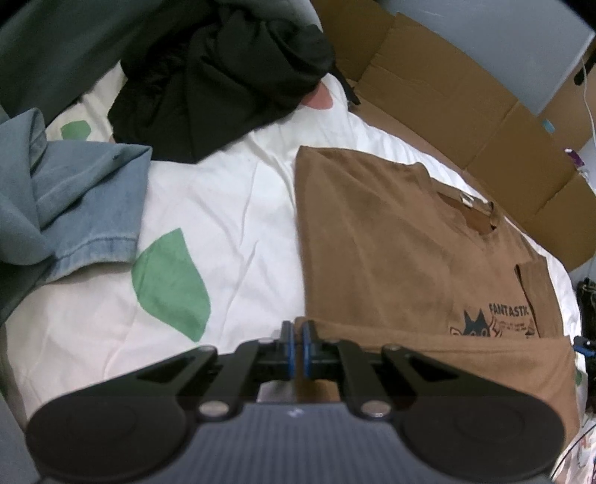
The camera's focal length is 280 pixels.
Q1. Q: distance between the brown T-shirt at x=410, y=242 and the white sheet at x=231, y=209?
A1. about 16.5 centimeters

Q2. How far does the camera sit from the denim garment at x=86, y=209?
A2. about 16.8 centimeters

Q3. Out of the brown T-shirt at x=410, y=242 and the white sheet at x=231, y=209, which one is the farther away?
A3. the brown T-shirt

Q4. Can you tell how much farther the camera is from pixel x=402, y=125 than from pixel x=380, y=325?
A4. about 29.2 centimeters

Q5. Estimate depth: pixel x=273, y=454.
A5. about 4.4 centimeters

